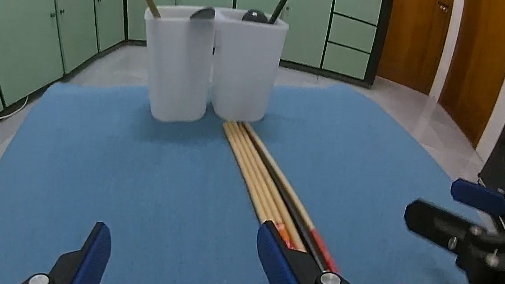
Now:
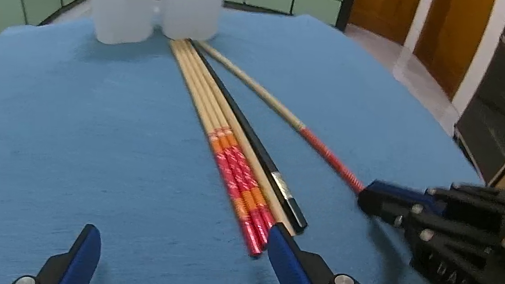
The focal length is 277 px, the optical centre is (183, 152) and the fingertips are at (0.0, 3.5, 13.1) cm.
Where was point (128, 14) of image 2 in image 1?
[184, 94]
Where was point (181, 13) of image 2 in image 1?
[234, 94]
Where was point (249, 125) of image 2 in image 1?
[300, 218]
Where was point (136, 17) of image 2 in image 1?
[191, 97]
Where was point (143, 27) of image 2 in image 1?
[198, 107]
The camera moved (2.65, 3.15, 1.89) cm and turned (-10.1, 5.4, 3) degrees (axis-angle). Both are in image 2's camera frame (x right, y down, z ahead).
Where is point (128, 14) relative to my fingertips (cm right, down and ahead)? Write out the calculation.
Same point in image 1: (184, 94)
Lens distortion: too large to triangulate
Estimated depth ≈ 25.6 cm
Right of the camera ≈ -5.6 cm
Down from the camera ≈ -14.2 cm
Offset = (right, down, depth) - fingertips = (-5.6, -14.2, 25.6) - (0.0, 3.5, 13.1) = (-5.6, -17.7, 12.5) cm
Would the fingertips close on that exact spot? no
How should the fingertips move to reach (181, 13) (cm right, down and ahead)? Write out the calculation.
Same point in image 1: (234, 94)
Lens distortion: too large to triangulate
Estimated depth ≈ 26.8 cm
Right of the camera ≈ -0.2 cm
Down from the camera ≈ -14.9 cm
Offset = (right, down, depth) - fingertips = (-0.2, -14.9, 26.8) - (0.0, 3.5, 13.1) = (-0.2, -18.4, 13.7) cm
Would the fingertips close on that exact spot? no
